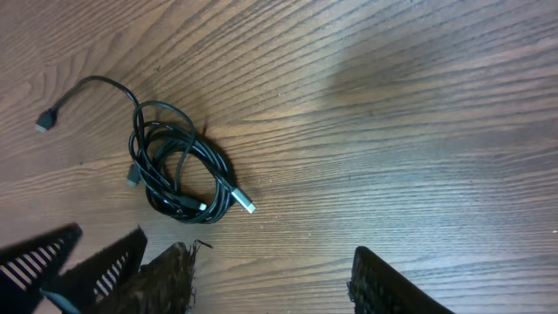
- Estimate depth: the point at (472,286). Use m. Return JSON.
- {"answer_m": 0.252}
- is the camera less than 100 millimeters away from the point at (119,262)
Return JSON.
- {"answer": false}
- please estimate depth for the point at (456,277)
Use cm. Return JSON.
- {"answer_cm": 25.5}
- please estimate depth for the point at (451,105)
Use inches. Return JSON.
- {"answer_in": 8.1}
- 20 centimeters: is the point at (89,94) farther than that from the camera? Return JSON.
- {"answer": true}
